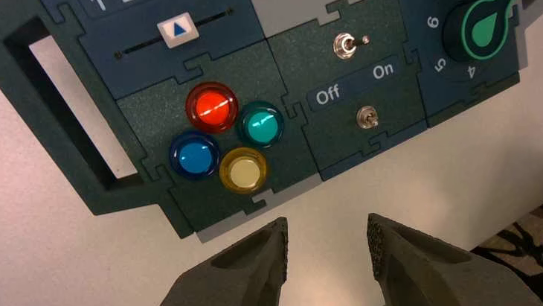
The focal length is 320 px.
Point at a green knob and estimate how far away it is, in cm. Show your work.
Pixel: (477, 21)
Opposite edges: (445, 26), (509, 26)
Size in the image = 509 - 445 = 64 px
Real size ≈ 4.7 cm
Distance from the camera = focal length * real size / size in the image = 320 * 4.7 / 64 = 23.5 cm
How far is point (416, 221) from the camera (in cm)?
39.9
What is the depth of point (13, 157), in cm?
24.9
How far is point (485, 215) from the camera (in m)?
0.435
